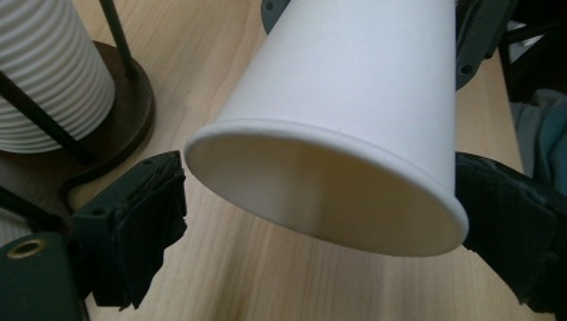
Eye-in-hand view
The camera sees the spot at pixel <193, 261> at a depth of 0.16 meters.
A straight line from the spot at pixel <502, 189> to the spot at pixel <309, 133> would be 0.05 meters long.
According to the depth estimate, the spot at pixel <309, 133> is 0.05 meters from the camera.
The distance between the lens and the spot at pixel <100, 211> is 0.06 meters.
